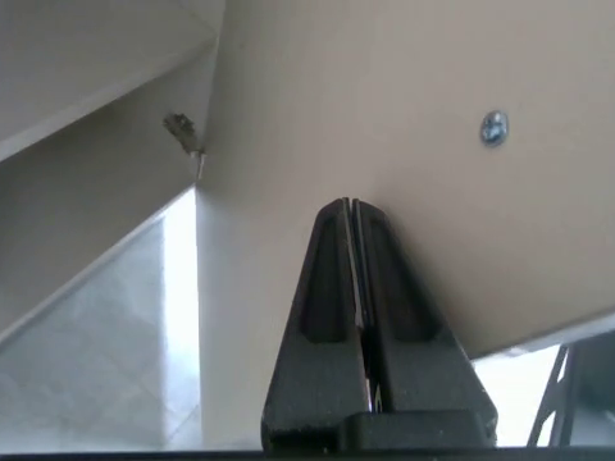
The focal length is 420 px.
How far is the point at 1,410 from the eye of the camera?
0.551m

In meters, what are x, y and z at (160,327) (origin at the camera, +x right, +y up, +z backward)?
(-0.233, -0.155, -0.672)

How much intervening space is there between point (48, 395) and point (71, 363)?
48 mm

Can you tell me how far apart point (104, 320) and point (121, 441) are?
174 mm

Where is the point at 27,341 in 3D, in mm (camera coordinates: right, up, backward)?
(-389, -154, -587)

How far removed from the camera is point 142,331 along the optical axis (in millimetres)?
659

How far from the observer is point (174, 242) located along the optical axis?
72.6 centimetres

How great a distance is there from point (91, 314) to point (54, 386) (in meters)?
0.106

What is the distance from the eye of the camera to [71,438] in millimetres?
570

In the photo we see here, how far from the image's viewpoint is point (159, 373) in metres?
0.648

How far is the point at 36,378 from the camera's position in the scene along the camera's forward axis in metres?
0.579

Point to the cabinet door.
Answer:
(527, 167)

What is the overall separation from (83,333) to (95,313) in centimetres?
3.3

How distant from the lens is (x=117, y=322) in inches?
25.52

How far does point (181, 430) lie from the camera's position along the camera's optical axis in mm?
635
